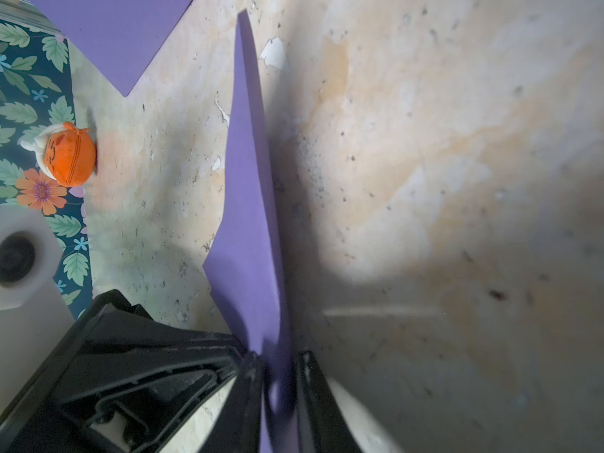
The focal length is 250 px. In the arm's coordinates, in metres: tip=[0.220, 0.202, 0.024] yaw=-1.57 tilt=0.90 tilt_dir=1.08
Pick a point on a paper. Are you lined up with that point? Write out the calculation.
Paper: at (236, 291)
Going straight down, the gripper lands at: (273, 365)
Gap right in the picture: about -0.030 m
Gap up in the picture: about 0.018 m
Picture right, in the arm's axes = (cos(yaw), sin(yaw)) = (cos(-1.57), sin(-1.57)) = (0.001, -1.000)
Picture up, in the arm's axes = (-sin(yaw), cos(yaw)) = (1.000, 0.001)
Move = gap right * picture right + gap up * picture up = -0.030 * (0.001, -1.000) + 0.018 * (1.000, 0.001) = (0.018, 0.030) m
New position = tip + move = (0.220, 0.202) + (0.018, 0.030) = (0.238, 0.232) m
Distance to move = sqrt(0.018^2 + 0.030^2) = 0.035 m
Lined up (within 0.02 m)? 0.035 >= 0.02, so no
